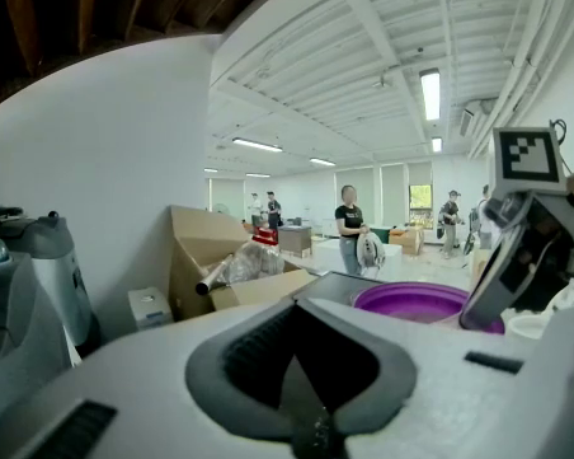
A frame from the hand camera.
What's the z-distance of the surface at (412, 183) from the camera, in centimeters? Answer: Looks like 423.0 cm.
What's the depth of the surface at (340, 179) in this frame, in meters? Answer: 4.873 m, roughly.
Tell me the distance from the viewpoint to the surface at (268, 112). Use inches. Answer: Roughly 95.9 in from the viewpoint.
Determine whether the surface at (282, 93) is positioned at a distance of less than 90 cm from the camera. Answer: Nope
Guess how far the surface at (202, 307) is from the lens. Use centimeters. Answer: The surface at (202, 307) sits about 64.2 cm away.
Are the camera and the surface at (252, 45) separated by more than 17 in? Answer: Yep
